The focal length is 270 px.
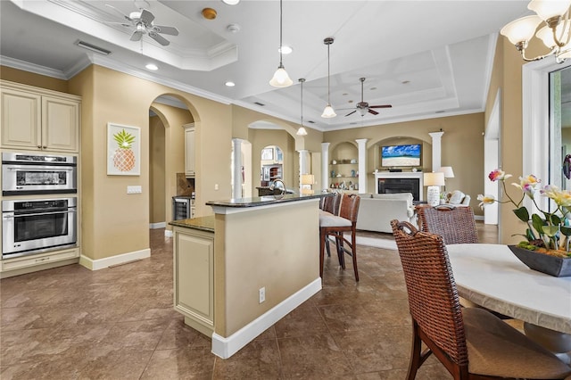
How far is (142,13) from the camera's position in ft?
8.36

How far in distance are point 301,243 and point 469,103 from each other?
6.63 metres

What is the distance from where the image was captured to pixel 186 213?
18.3ft

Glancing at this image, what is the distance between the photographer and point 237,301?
189cm

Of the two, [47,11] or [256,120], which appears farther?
[256,120]

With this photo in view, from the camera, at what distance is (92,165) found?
11.8 feet

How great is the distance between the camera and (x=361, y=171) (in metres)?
9.00

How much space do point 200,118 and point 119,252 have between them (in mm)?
2626

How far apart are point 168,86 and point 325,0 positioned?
2997 millimetres

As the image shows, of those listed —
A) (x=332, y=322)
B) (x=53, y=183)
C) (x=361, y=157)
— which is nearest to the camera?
(x=332, y=322)

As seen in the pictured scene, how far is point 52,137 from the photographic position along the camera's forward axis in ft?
11.6

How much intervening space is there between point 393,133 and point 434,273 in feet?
27.0

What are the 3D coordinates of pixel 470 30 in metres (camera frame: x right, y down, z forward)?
(2.12, -1.82, 3.04)

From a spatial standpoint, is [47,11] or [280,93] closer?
[47,11]

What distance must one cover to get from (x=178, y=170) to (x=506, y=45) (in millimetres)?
5758

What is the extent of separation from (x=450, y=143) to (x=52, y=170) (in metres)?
8.94

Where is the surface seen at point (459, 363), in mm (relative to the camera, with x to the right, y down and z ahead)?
(666, 662, 1016)

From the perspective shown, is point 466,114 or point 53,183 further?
point 466,114

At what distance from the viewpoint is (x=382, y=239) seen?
5.09 m

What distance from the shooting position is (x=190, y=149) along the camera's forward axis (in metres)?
5.62

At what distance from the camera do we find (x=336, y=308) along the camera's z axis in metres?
2.49

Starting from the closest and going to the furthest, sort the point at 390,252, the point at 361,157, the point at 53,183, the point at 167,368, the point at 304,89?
1. the point at 167,368
2. the point at 53,183
3. the point at 390,252
4. the point at 304,89
5. the point at 361,157

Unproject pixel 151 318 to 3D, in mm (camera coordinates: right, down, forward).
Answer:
(-1165, 1118, 2309)
